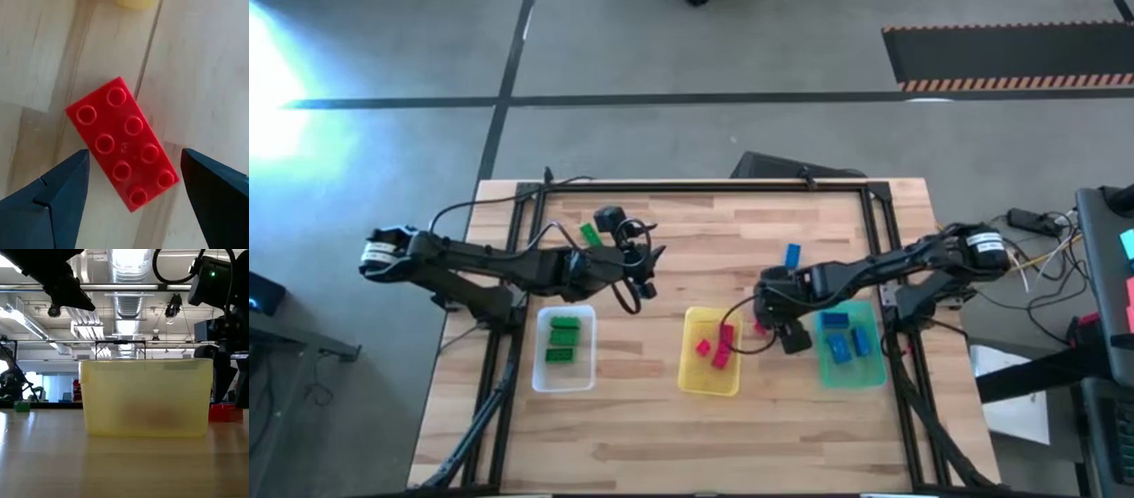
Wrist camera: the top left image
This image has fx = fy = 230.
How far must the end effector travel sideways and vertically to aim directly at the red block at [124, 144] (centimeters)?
0.8 centimeters left, 0.8 centimeters up.
